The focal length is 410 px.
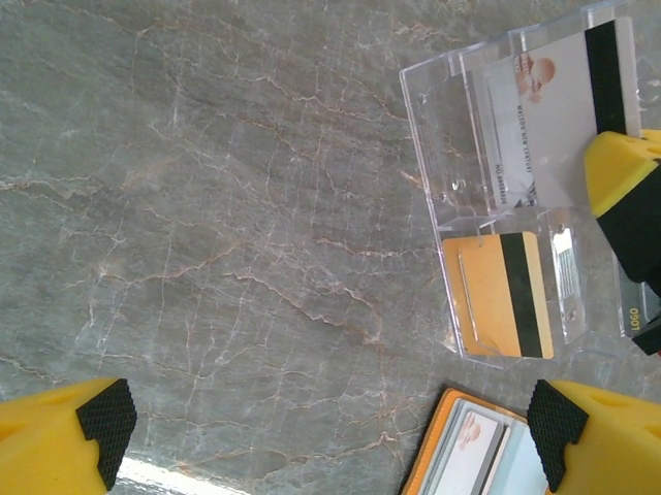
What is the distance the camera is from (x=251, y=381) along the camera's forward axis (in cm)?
21.3

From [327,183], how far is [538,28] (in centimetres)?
13.4

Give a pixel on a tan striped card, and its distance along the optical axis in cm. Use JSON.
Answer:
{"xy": [503, 294], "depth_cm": 25.3}

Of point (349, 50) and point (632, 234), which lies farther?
point (349, 50)

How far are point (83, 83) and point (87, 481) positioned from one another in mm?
153

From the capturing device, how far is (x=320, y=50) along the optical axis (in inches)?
8.40

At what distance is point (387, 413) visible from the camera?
0.260 m

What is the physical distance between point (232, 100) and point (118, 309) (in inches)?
4.36

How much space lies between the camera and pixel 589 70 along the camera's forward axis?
192 millimetres

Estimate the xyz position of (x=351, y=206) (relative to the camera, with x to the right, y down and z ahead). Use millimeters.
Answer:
(15, -24, 232)

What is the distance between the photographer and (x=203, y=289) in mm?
197

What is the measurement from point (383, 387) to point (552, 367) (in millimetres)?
177

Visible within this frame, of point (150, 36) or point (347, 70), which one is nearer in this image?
point (150, 36)

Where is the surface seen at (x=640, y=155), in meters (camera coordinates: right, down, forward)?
(0.135, -0.040, 0.173)

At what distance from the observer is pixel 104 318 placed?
17.8cm

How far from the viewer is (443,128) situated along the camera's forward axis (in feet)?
0.849

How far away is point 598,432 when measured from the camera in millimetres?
71

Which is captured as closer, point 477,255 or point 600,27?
point 600,27
